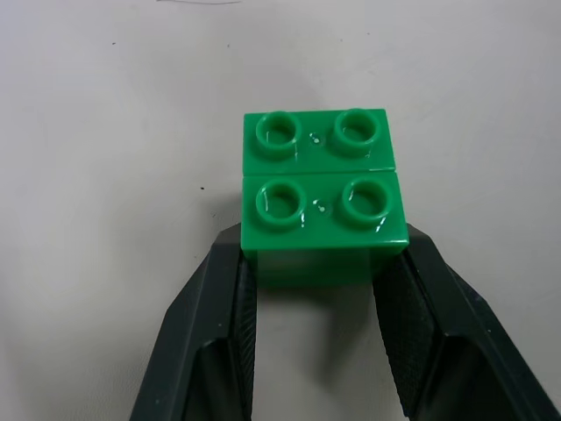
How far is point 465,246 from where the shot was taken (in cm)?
9.7

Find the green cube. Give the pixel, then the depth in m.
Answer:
(319, 192), 0.077 m

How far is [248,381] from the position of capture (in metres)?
0.075

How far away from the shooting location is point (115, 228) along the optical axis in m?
0.104

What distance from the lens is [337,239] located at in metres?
0.072

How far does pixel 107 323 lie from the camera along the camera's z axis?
93mm

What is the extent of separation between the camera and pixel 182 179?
11.0cm

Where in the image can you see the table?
(104,176)

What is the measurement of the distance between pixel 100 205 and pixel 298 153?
0.067 metres

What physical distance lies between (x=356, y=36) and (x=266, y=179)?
0.292 ft

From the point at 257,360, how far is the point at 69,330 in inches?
2.06

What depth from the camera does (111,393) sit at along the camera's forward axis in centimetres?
8.7

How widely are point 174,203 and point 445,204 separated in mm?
83

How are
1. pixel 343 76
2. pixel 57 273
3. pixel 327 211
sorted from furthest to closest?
pixel 343 76
pixel 57 273
pixel 327 211

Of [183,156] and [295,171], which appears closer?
[295,171]

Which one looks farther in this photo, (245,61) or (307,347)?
(245,61)

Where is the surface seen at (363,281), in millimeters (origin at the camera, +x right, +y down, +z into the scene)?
(23, 20, 97)

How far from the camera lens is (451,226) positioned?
0.100 meters

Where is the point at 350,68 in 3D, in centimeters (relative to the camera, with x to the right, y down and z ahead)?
(2.6, -5.3, 12.8)
